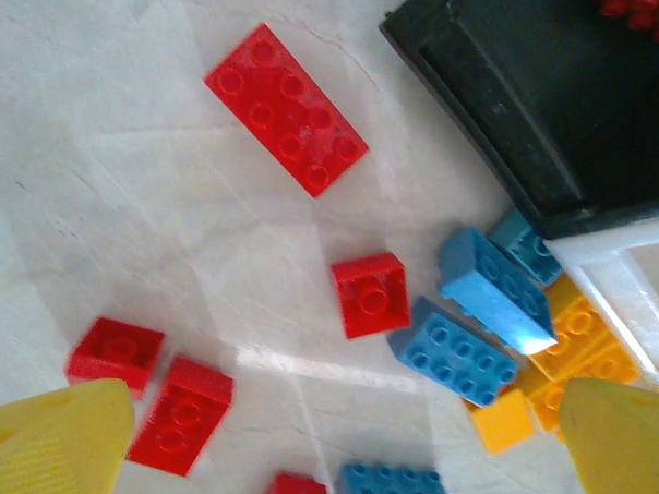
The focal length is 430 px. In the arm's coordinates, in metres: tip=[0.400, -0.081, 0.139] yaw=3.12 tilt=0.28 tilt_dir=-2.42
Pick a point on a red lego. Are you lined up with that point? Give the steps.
Red lego: at (260, 82)
Spot straight below the gripper: (292, 248)
Offset right in the image ≈ -0.012 m
Offset up in the image ≈ 0.074 m
Image right, in the arm's axes = (cos(yaw), sin(yaw)) = (cos(3.12), sin(3.12)) = (-1.000, 0.022)
Image up, in the arm's axes = (-sin(yaw), cos(yaw)) = (-0.022, -1.000)
Move = offset right · image right + offset up · image up = -0.012 · (-1.000, 0.022) + 0.074 · (-0.022, -1.000) = (0.010, -0.074) m
Goal = tip + move = (0.400, -0.081) + (0.010, -0.074) = (0.410, -0.155) m
Length of the move = √(0.010² + (-0.074)²) = 0.075 m
Lined up (within 0.02 m)? 0.075 ≥ 0.02, so no
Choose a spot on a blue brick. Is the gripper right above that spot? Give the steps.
Blue brick: at (438, 347)
Spot straight below the gripper: (292, 248)
Offset right in the image ≈ 0.069 m
Offset up in the image ≈ -0.050 m
Image right, in the arm's axes = (cos(yaw), sin(yaw)) = (cos(3.12), sin(3.12)) = (-1.000, 0.022)
Image up, in the arm's axes = (-sin(yaw), cos(yaw)) = (-0.022, -1.000)
Move = offset right · image right + offset up · image up = 0.069 · (-1.000, 0.022) + (-0.050) · (-0.022, -1.000) = (-0.068, 0.052) m
Goal = tip + move = (0.400, -0.081) + (-0.068, 0.052) = (0.332, -0.029) m
Length of the move = √((-0.068)² + 0.052²) = 0.086 m
Lined up (within 0.02 m)? 0.086 ≥ 0.02, so no
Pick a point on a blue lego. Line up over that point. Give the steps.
Blue lego: at (522, 245)
Spot straight below the gripper: (292, 248)
Offset right in the image ≈ 0.107 m
Offset up in the image ≈ 0.001 m
Image right, in the arm's axes = (cos(yaw), sin(yaw)) = (cos(3.12), sin(3.12)) = (-1.000, 0.022)
Image up, in the arm's axes = (-sin(yaw), cos(yaw)) = (-0.022, -1.000)
Move = offset right · image right + offset up · image up = 0.107 · (-1.000, 0.022) + 0.001 · (-0.022, -1.000) = (-0.107, 0.001) m
Goal = tip + move = (0.400, -0.081) + (-0.107, 0.001) = (0.293, -0.080) m
Length of the move = √((-0.107)² + 0.001²) = 0.107 m
Already lined up (within 0.02 m)? 0.107 ≥ 0.02, so no
